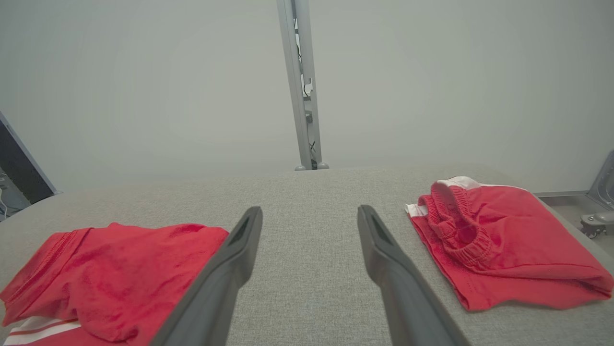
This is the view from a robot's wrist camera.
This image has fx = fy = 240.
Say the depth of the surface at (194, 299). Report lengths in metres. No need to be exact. 0.06 metres.
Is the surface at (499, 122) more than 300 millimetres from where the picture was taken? Yes.
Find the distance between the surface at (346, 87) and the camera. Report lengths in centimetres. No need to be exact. 67 centimetres.
